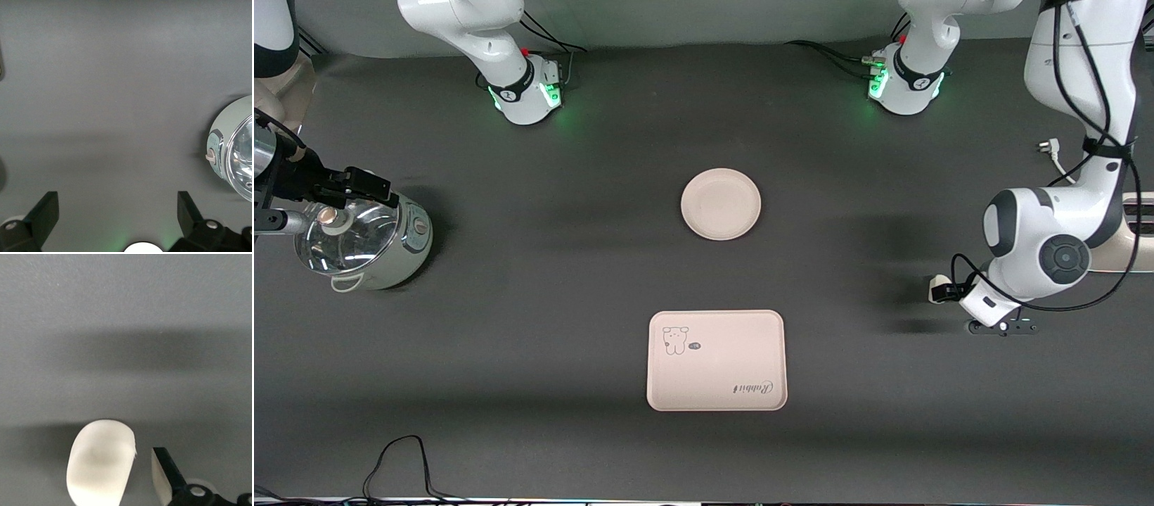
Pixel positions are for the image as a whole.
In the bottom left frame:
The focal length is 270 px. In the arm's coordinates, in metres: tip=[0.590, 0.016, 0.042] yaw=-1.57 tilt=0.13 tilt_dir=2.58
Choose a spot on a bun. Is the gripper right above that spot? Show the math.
Bun: at (102, 467)
Spot straight below the gripper: (79, 440)
Gap right in the picture: about 0.017 m
Gap up in the picture: about -0.013 m
Picture right, in the arm's axes = (cos(yaw), sin(yaw)) = (cos(-1.57), sin(-1.57)) = (0.001, -1.000)
Picture up, in the arm's axes = (-sin(yaw), cos(yaw)) = (1.000, 0.001)
Move = gap right * picture right + gap up * picture up = 0.017 * (0.001, -1.000) + (-0.013) * (1.000, 0.001) = (-0.013, -0.017) m
Goal = tip + move = (0.590, 0.016) + (-0.013, -0.017) = (0.577, -0.001) m
Distance to move = sqrt((-0.013)^2 + (-0.017)^2) = 0.021 m
Lined up (within 0.02 m)? 0.021 >= 0.02, so no
